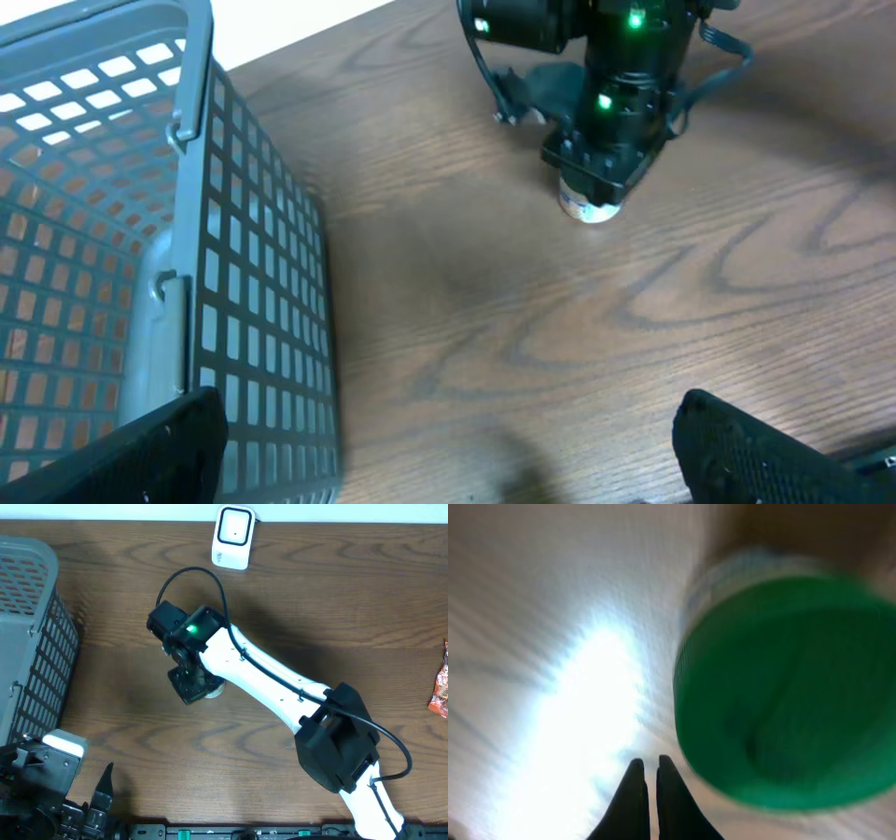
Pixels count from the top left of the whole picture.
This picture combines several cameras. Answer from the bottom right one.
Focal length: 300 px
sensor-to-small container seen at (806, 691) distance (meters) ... 0.076
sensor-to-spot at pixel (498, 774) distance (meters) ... 0.208
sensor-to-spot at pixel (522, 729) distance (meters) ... 0.189
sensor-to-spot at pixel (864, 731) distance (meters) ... 0.081
